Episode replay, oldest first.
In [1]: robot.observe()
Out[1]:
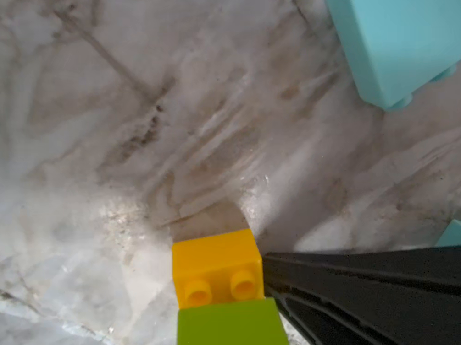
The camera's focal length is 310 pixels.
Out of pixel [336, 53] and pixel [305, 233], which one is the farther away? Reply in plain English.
For pixel [336, 53] versus pixel [305, 233], the deeper object is pixel [305, 233].
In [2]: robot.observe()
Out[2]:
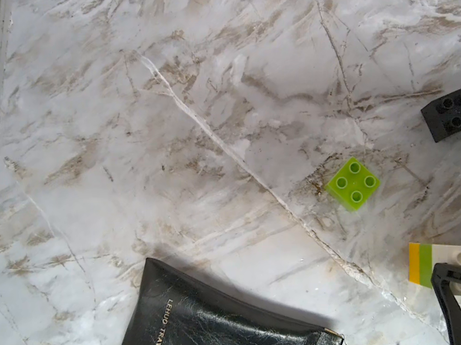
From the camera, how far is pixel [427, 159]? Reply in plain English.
The distance between the lens and pixel [427, 159] is 27.3 cm.
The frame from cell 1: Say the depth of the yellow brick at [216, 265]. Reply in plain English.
From the lens, the yellow brick at [216, 265] is about 10.5 cm away.
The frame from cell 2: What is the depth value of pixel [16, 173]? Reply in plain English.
Measured from the camera, pixel [16, 173] is 31.3 cm away.
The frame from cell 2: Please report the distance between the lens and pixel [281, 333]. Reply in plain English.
Pixel [281, 333] has a depth from the camera of 24.3 cm.
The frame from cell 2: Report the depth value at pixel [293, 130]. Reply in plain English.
Along the camera's viewing axis, pixel [293, 130] is 29.0 cm out.
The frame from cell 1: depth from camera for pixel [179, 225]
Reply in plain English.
From where the picture was taken, pixel [179, 225] is about 11.7 cm away.
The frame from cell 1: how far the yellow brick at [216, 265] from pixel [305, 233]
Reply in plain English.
The distance separating the yellow brick at [216, 265] and pixel [305, 233] is roughly 4.4 cm.
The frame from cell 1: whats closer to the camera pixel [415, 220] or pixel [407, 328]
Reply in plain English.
Of pixel [415, 220] and pixel [407, 328], the camera is closer to pixel [407, 328].
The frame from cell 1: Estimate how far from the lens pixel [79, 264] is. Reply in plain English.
The camera sees pixel [79, 264] at a depth of 11.7 cm.
